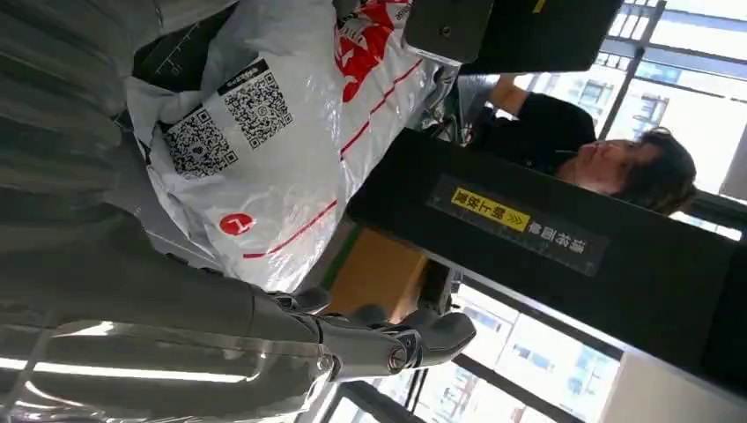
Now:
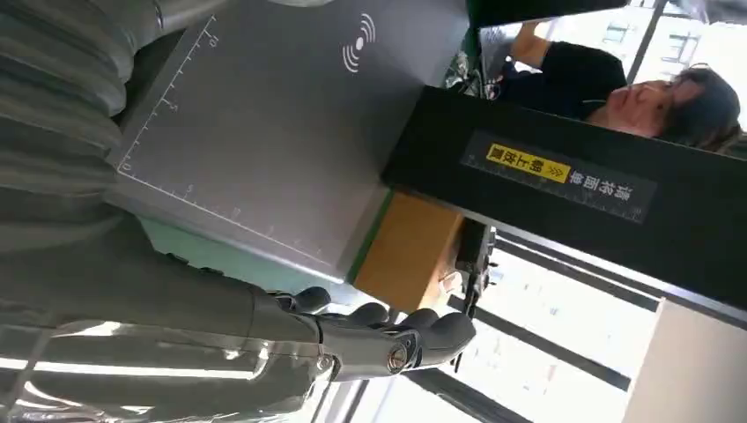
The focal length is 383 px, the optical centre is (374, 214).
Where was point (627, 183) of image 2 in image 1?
[582, 237]
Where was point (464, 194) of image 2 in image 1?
[428, 234]
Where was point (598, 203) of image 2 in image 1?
[553, 253]
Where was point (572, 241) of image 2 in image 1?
[527, 289]
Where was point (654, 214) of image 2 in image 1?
[605, 269]
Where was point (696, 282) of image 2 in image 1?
[640, 339]
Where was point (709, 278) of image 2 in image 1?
[652, 335]
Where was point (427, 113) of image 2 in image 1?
[399, 152]
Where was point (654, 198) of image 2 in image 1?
[605, 254]
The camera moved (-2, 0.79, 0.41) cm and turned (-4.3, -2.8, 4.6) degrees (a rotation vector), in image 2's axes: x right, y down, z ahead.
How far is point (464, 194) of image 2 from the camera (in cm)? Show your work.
Match in image 1: (428, 234)
Lens distortion: small
Corrected for the turn = (428, 234) rotated by (4.3, 2.8, -4.6) degrees = (447, 200)
Parallax in x = 447 - 464 = -17 px
Pixels from centre = 447 - 374 = 73 px
Depth = (focal length · move right - pixels from centre · move ahead) / parallax = (383 · (-2) - 73 · 0.41) / (-17) = (-766 - 29.93) / (-17) = -795.93 / (-17) = 46.8 cm
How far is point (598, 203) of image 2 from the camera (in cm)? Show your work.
Match in image 1: (553, 253)
Lens distortion: small
Corrected for the turn = (553, 253) rotated by (4.3, 2.8, -4.6) degrees = (577, 209)
Parallax in x = 577 - 598 = -21 px
Pixels from centre = 577 - 374 = 203 px
Depth = (focal length · move right - pixels from centre · move ahead) / parallax = (383 · (-2) - 203 · 0.41) / (-21) = (-766 - 83.23) / (-21) = -849.23 / (-21) = 40.4 cm
